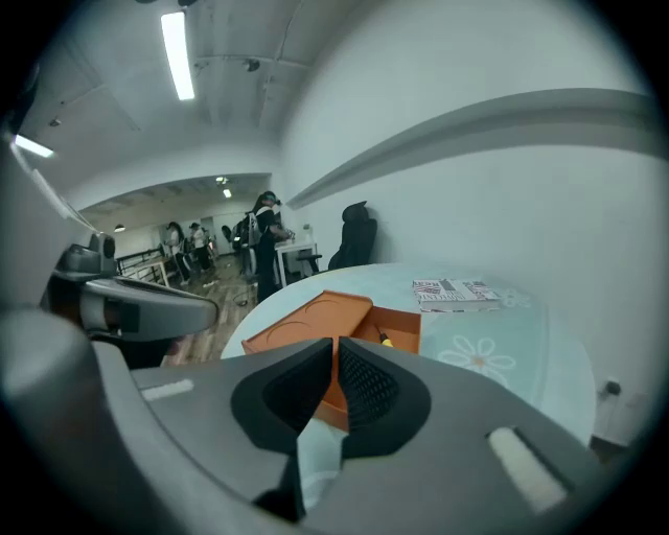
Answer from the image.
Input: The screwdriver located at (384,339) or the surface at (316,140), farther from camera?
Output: the surface at (316,140)
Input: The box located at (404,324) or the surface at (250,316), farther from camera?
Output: the surface at (250,316)
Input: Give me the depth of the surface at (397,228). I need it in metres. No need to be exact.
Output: 1.02 m
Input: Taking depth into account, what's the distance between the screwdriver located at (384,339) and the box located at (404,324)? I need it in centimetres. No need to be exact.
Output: 6 cm
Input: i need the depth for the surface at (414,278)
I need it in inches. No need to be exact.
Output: 25 in
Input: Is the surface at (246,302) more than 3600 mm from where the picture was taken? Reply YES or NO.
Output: NO
